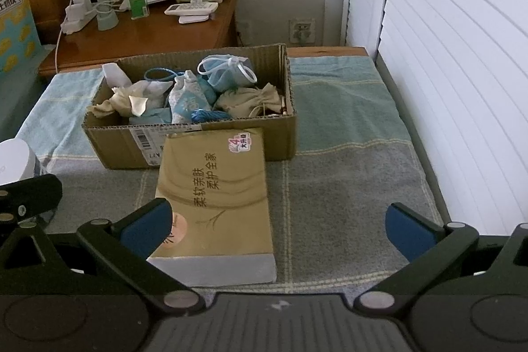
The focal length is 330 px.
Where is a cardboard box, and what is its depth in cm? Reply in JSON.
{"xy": [122, 148], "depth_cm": 32.2}
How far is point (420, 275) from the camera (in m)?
0.063
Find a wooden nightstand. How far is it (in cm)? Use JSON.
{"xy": [140, 34], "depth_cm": 71.9}
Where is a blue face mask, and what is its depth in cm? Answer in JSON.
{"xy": [225, 70], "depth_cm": 35.6}
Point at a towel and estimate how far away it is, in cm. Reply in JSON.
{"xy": [345, 142], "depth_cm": 37.1}
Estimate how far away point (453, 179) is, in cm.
30.5
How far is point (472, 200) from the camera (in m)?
0.266
